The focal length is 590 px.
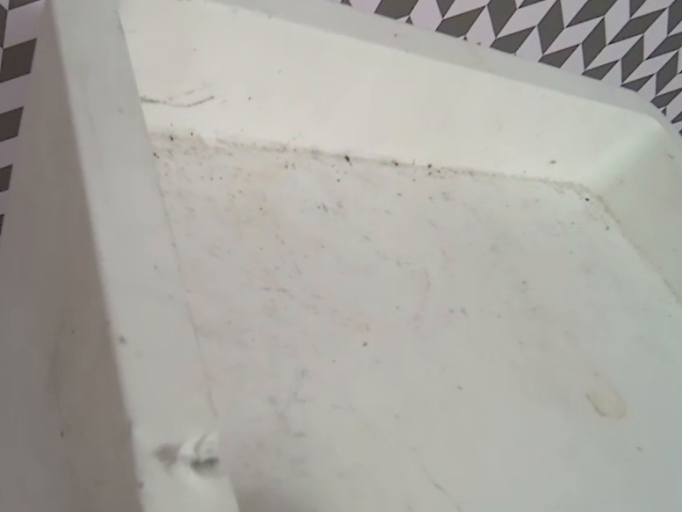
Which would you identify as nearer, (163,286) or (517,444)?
(163,286)

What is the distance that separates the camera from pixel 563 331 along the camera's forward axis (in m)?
0.212

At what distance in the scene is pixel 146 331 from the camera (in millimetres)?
87

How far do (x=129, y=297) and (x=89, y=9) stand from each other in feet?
0.200

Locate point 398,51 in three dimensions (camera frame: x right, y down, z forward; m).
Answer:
(0.014, -0.053, 0.172)

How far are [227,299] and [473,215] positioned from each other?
0.111m

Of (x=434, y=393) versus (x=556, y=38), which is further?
(x=556, y=38)

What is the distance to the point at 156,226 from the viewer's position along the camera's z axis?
9.8cm

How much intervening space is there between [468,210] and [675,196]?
4.15 inches

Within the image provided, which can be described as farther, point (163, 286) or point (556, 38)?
point (556, 38)

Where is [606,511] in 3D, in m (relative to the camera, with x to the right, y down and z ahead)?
(0.067, 0.064, 0.174)

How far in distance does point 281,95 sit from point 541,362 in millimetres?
108

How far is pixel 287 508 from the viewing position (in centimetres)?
12.1

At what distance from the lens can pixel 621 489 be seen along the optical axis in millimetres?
183

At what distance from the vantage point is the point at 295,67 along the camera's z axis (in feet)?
0.520

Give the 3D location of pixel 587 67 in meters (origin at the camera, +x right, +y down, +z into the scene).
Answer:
(0.176, -0.133, 0.501)

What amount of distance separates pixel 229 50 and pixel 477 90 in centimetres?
8.9

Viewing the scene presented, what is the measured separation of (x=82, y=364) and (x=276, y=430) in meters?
0.048

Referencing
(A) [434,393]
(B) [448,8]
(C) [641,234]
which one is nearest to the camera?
(A) [434,393]

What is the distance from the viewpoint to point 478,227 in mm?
218

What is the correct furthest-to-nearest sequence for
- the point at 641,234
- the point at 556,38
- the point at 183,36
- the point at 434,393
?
the point at 556,38
the point at 641,234
the point at 434,393
the point at 183,36

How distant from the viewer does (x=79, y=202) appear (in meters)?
0.096

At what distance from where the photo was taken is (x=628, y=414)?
20.4cm
